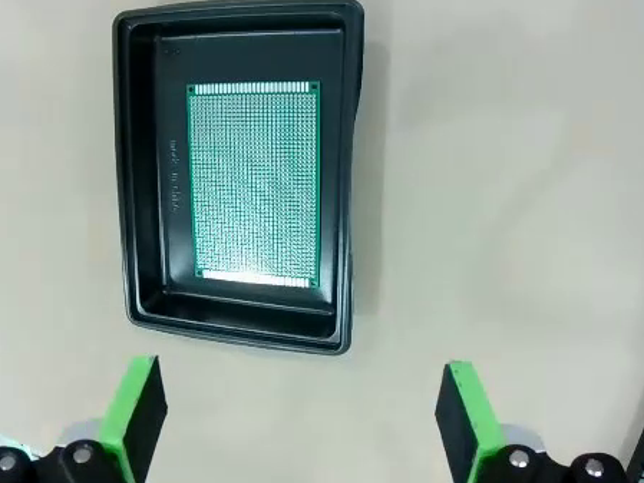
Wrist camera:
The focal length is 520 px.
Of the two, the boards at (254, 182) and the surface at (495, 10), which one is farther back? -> boards at (254, 182)
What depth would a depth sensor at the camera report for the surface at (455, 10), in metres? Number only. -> 0.244
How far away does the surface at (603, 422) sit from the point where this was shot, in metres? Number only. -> 0.290
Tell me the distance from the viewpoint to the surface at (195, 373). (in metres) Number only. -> 0.342
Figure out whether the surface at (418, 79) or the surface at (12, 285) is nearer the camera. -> surface at (418, 79)
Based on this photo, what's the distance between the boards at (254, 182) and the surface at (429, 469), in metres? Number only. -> 0.225
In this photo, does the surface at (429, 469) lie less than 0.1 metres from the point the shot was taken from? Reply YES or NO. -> NO
